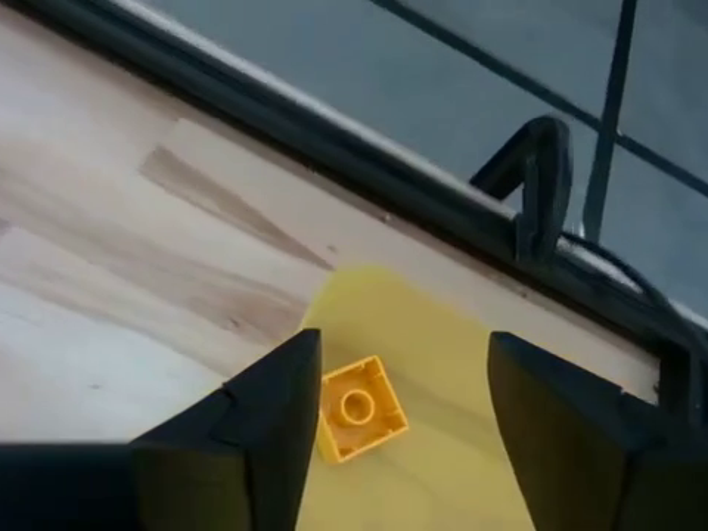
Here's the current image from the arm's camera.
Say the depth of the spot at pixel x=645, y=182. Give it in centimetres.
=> 173.3
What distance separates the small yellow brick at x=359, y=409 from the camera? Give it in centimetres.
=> 19.3
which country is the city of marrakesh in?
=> morocco
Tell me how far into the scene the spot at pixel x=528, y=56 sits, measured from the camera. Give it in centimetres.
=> 182.1
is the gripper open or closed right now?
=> it's open, with a gap between its two fingers.
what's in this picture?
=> a small orange-yellow toy brick sits on a yellow patch on a wooden surface, with dark gripper fingers on either side of it.
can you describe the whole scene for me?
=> the camera looks down at a pale wooden surface with a yellow patch on it, and there's a toy brick on the patch between two dark gripper fingers. a dark rail runs along the edge of the wood, with a black bracket-like part and a cable near it. beyond that is a grey tiled-looking surface with dark lines.
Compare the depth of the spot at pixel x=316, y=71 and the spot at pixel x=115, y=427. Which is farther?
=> spot at pixel x=316, y=71
